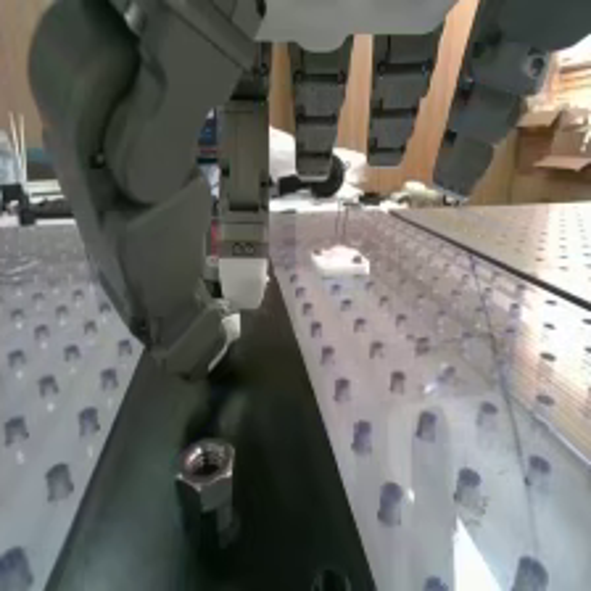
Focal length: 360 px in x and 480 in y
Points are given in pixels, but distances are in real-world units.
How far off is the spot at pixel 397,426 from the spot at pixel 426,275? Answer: Around 15.9 cm
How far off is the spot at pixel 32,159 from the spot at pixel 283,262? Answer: Around 274.7 cm
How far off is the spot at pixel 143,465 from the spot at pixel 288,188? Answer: Around 104.5 cm
